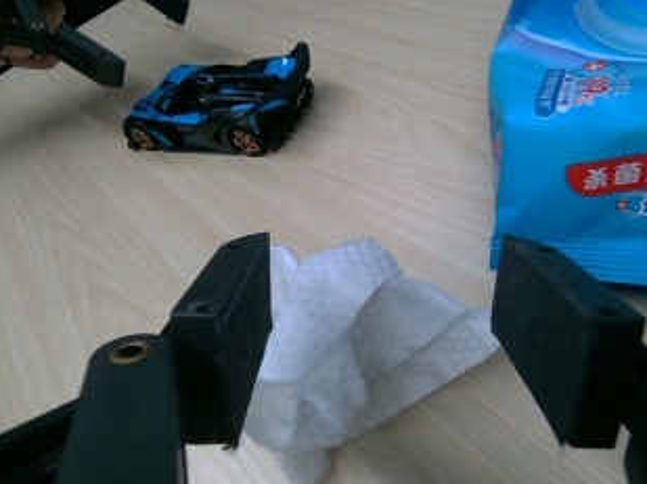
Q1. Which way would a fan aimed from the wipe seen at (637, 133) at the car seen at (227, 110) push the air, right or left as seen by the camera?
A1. left

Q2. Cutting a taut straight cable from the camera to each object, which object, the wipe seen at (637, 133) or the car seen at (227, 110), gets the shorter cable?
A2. the wipe

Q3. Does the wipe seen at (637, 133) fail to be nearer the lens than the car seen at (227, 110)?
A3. no

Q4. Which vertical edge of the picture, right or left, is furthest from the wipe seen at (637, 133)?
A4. left

